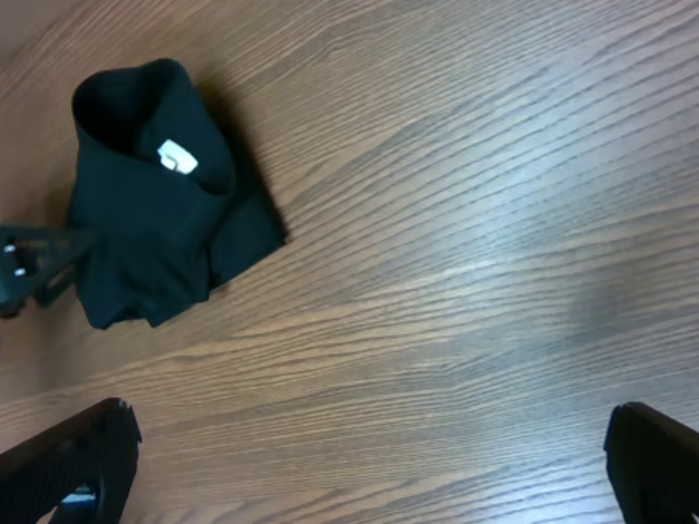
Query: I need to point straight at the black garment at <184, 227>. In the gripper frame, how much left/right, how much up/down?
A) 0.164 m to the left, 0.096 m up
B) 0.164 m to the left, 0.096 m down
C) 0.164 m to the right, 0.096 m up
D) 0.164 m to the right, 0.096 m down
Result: B) 0.164 m to the left, 0.096 m down
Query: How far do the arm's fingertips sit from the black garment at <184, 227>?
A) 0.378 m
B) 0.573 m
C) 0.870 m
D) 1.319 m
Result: A) 0.378 m
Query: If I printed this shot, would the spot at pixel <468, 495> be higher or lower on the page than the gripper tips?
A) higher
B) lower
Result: B) lower
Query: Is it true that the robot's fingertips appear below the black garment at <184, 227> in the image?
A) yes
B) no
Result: A) yes
